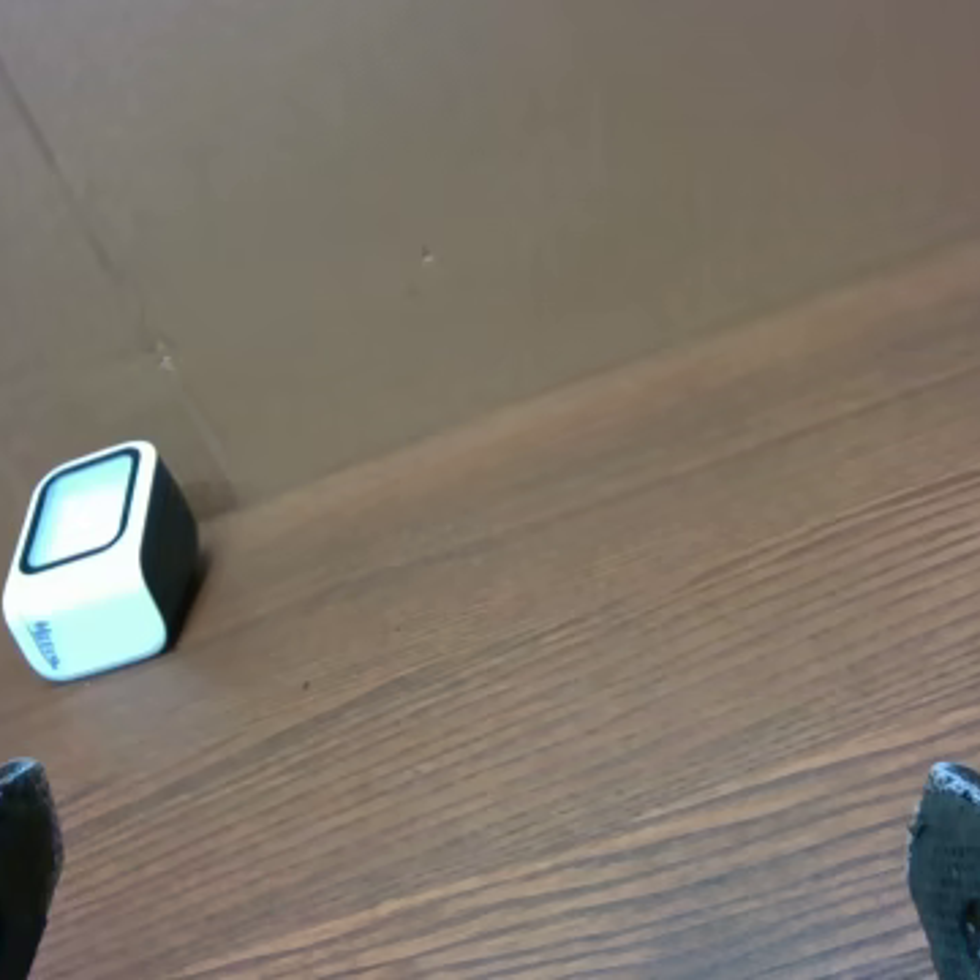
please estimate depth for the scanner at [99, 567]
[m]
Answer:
Approximately 0.493 m.
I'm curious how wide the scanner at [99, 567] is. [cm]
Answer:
Approximately 11.5 cm.
